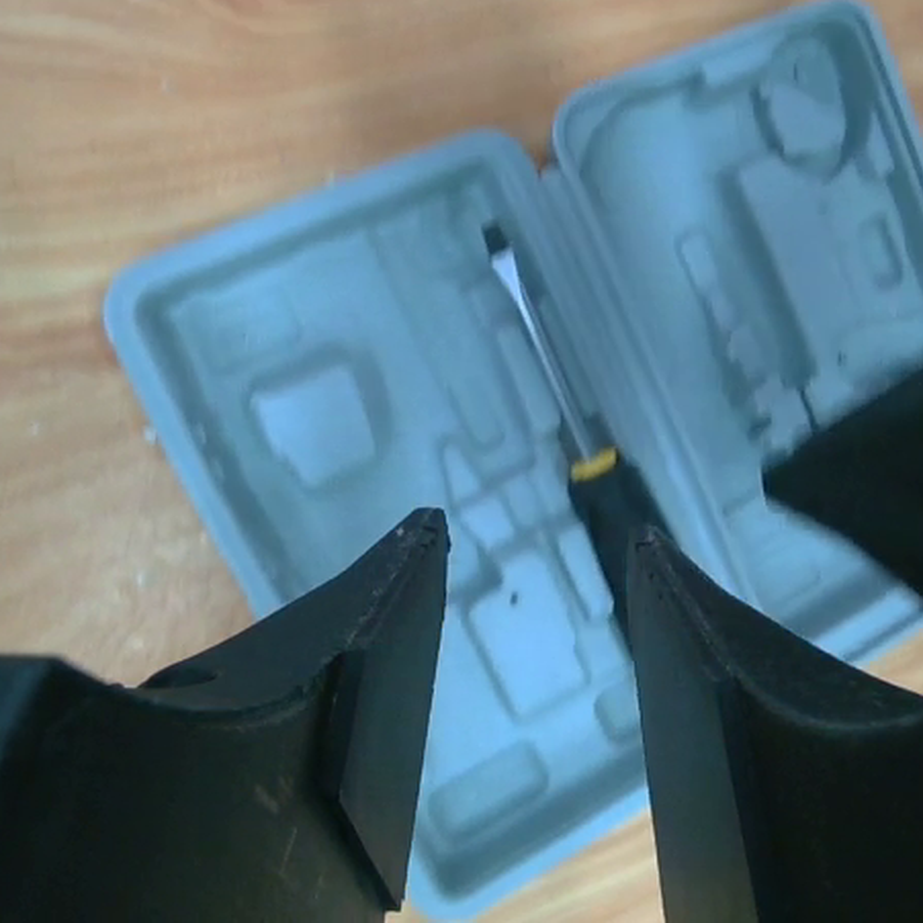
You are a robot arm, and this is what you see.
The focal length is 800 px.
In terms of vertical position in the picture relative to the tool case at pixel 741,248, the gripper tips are further down.
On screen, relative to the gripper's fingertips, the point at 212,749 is lower.
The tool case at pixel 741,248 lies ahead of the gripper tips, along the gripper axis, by 136 mm.
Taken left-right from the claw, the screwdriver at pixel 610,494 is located 21 mm right.
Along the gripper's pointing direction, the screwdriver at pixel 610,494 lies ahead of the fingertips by 56 mm.
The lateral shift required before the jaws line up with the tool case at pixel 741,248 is 64 mm right.
